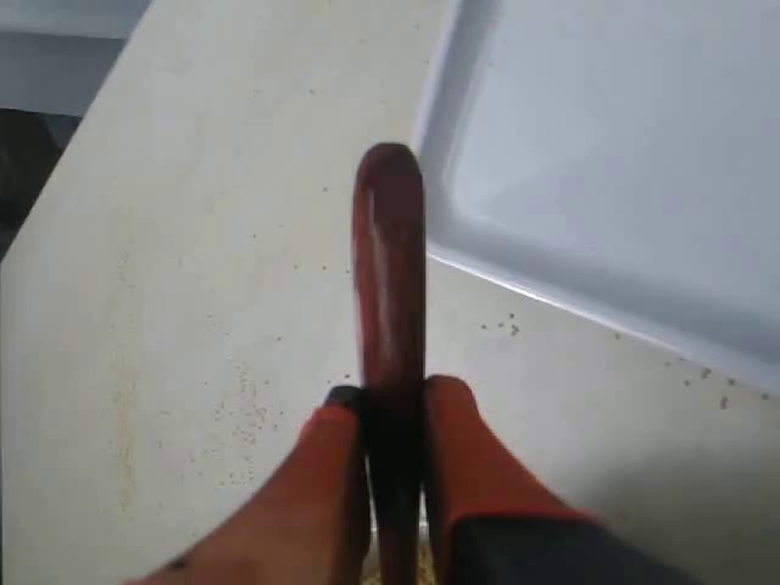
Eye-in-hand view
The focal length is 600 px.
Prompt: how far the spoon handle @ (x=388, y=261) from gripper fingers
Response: 0.045 m

